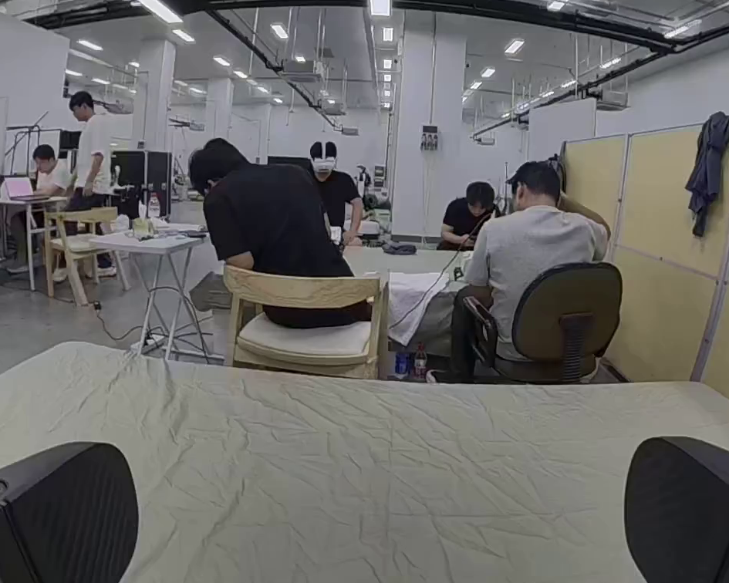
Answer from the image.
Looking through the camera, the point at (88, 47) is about 6.4 m away.
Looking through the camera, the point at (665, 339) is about 1.7 m away.
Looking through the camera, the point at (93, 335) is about 2.4 m away.
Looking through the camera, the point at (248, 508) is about 0.7 m away.
